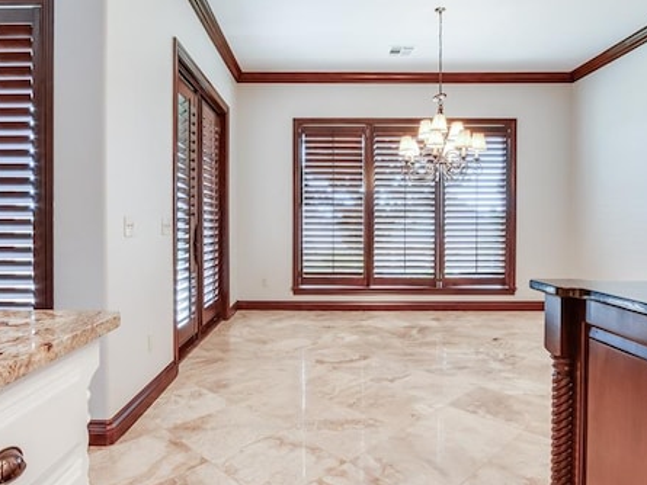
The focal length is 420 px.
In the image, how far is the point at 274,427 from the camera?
8.24 ft

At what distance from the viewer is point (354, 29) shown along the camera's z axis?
4.17m

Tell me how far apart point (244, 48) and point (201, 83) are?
1.10 meters

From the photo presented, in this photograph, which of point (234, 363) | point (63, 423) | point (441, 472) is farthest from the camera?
point (234, 363)

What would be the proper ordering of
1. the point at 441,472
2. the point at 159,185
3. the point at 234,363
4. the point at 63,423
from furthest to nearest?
the point at 234,363 > the point at 159,185 > the point at 441,472 > the point at 63,423

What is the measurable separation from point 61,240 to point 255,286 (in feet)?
11.4

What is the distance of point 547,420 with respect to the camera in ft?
8.28

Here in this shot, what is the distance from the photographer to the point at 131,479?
2019 mm

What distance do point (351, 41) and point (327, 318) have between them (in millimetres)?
3177

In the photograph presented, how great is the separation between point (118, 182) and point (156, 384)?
1381mm

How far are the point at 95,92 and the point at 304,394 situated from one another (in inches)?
88.2

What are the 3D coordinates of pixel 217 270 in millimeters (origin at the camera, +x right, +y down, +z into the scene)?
(-1191, 314, 4868)

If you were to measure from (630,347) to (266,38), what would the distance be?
433 cm

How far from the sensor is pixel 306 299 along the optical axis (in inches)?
222

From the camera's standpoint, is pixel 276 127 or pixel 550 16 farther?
pixel 276 127

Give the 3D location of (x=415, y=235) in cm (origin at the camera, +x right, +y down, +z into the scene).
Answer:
(122, -9, 555)

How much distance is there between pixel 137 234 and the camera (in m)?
2.60

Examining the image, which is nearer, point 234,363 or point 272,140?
point 234,363

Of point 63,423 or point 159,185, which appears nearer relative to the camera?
point 63,423

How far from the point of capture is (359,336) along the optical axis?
4456mm

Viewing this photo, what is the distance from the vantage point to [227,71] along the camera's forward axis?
4.95m

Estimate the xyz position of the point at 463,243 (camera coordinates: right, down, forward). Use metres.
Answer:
(1.85, 0.00, 5.54)

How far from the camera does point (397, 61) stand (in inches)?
196
